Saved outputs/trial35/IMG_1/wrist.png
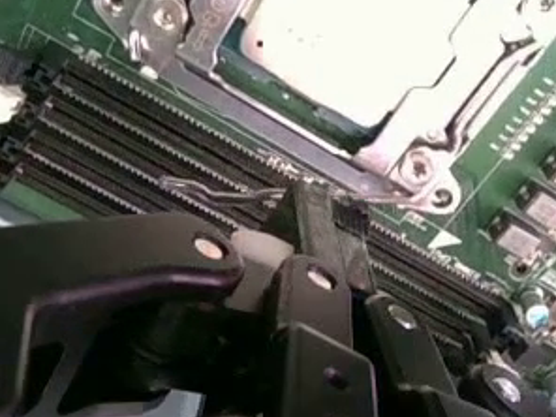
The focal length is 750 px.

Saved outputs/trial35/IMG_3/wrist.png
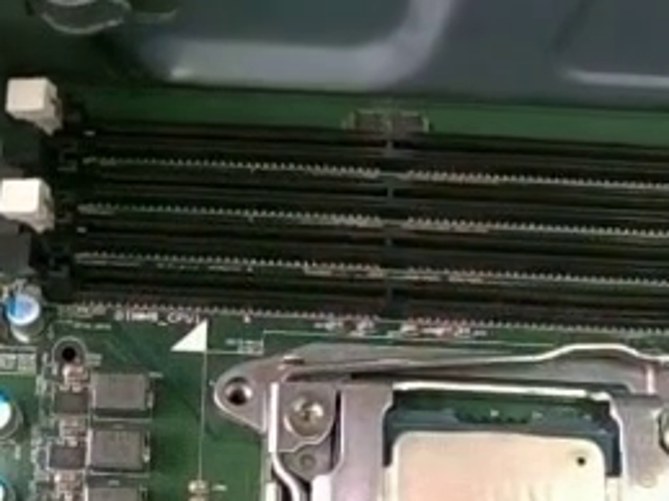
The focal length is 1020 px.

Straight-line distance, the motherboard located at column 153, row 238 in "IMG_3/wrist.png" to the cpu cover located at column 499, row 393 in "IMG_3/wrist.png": 0.071 m.
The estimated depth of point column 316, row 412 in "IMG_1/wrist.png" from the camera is 0.083 m.
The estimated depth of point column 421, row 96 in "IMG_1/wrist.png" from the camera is 0.175 m.
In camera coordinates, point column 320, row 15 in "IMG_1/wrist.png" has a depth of 0.167 m.
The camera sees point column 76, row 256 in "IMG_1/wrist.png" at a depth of 0.094 m.
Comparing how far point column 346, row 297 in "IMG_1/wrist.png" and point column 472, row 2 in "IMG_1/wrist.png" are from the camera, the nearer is point column 346, row 297 in "IMG_1/wrist.png".
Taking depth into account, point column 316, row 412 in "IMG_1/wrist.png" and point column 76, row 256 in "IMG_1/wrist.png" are 0.036 m apart.
